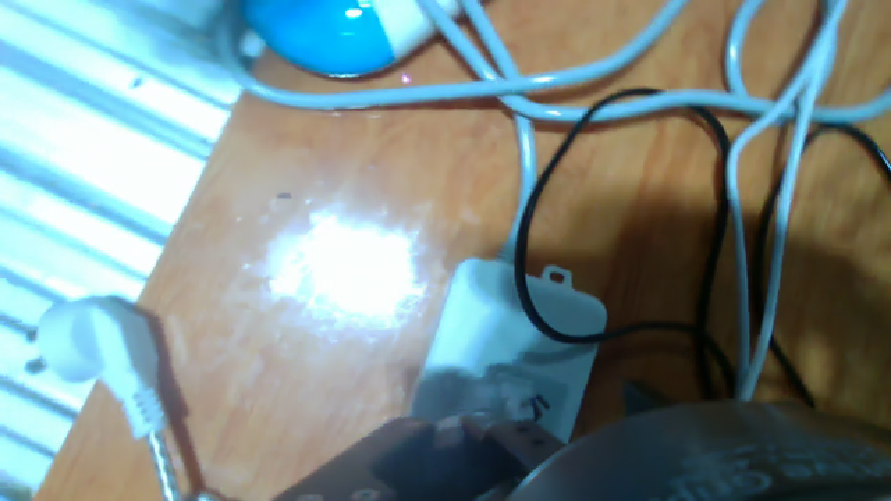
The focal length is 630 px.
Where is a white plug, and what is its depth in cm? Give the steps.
Position in the image: (93, 341)
Endpoints: (52, 306), (158, 392)
Size in pixels = √((158 − 52)² + (392 − 306)²) = 136 px
True size ≈ 5.6 cm
Distance = focal length × true size / size in pixels = 630 × 5.6 / 136 = 25.9 cm
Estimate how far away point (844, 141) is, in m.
0.32
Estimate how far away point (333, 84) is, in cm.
30.2
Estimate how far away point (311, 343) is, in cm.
29.8
